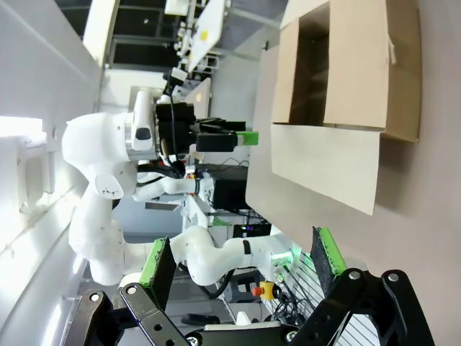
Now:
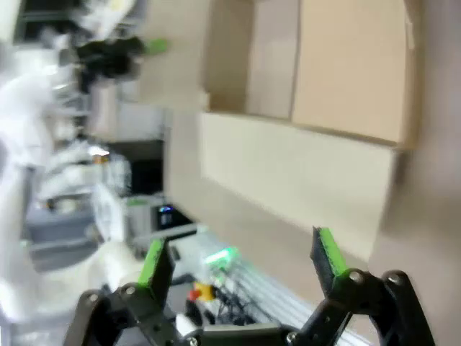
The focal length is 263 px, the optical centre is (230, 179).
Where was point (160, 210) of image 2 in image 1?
[243, 228]
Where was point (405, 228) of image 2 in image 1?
[413, 206]
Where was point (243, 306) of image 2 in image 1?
[297, 305]
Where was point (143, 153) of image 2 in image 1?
[232, 173]
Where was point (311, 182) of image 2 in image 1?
[336, 163]
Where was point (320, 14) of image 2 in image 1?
[339, 49]
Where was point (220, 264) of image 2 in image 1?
[284, 263]
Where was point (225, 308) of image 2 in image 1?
[282, 306]
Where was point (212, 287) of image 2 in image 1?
[274, 286]
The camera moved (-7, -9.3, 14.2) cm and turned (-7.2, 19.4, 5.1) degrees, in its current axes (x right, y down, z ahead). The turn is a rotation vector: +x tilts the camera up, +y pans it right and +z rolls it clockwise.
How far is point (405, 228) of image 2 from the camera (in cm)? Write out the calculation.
Match in image 1: (413, 206)
Lens distortion: too large to triangulate
Depth: about 29.5 cm
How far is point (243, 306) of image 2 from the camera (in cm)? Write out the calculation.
Match in image 1: (297, 305)
Lens distortion: too large to triangulate
Depth: about 79.8 cm
